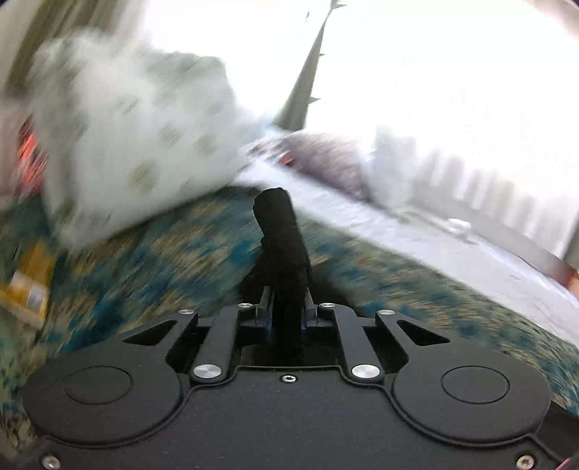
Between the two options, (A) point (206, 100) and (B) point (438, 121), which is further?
(B) point (438, 121)

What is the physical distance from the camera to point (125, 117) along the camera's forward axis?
27.2 cm

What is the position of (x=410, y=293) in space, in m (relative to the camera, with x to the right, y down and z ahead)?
(0.195, 0.104, 0.390)

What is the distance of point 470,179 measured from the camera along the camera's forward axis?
1.34 m

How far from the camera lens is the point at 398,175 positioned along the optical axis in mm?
977

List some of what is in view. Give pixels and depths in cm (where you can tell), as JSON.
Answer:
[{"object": "white dotted pillow", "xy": [137, 144], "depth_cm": 29.1}, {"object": "pants", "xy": [280, 231]}, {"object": "yellow packet", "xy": [28, 285]}]

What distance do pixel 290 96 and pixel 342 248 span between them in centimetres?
134.6

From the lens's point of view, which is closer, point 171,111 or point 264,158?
point 171,111

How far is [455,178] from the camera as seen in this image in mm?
1382

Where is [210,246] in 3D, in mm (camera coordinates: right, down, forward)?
(-100, 23, 336)

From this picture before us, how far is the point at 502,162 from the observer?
4.003 ft

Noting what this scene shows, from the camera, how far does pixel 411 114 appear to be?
1.43 metres

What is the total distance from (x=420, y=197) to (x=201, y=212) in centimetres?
142.7

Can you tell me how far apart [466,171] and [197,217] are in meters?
1.56

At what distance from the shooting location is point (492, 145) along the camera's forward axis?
1227 millimetres

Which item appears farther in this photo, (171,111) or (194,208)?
(194,208)

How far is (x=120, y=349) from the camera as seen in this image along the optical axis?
6.1cm

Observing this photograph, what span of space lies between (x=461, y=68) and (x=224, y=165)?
163.3cm
